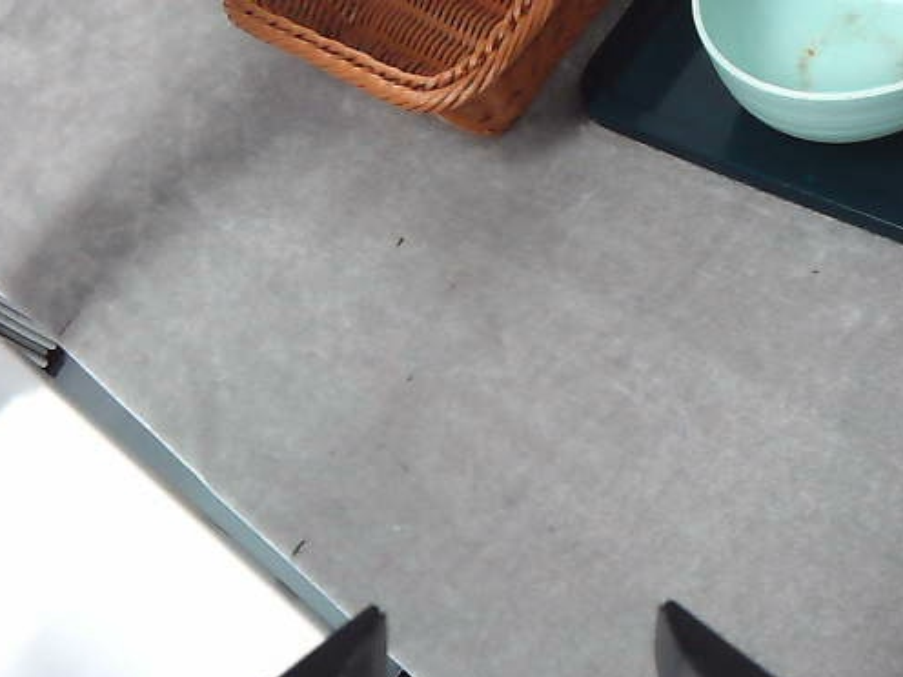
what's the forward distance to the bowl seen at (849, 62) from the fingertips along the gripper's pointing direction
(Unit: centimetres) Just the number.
28.2
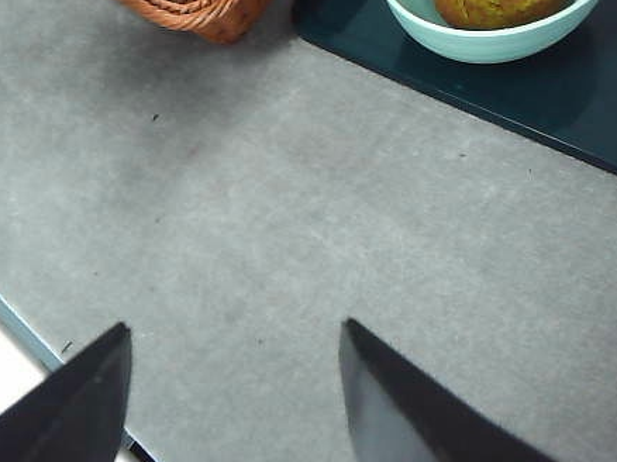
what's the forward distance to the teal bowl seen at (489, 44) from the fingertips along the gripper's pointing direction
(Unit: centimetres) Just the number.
21.4
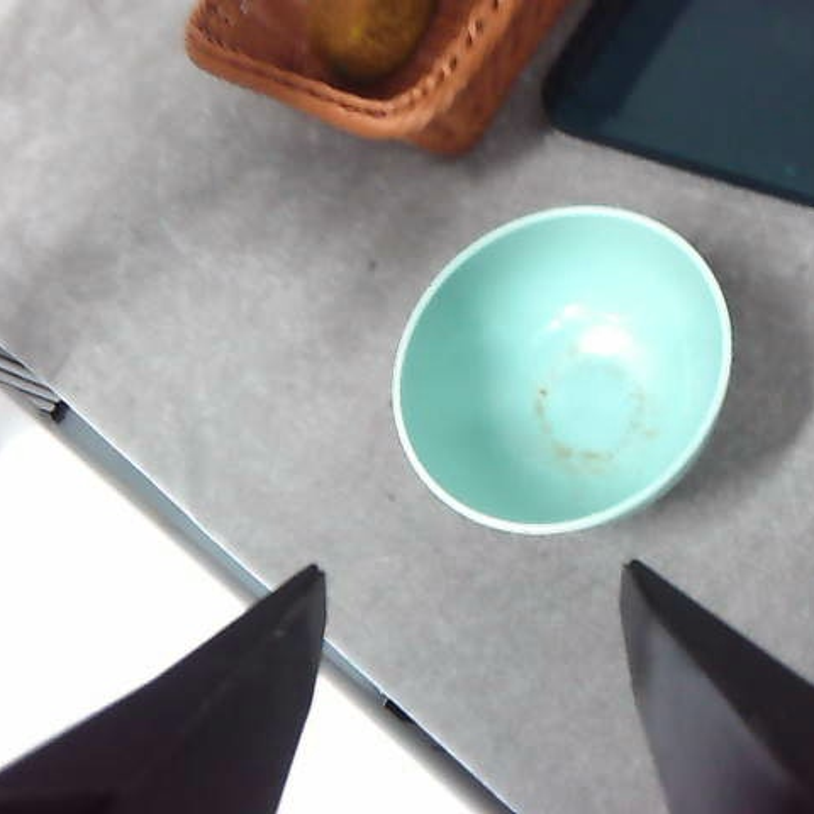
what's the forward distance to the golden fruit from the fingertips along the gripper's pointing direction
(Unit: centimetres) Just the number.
32.7
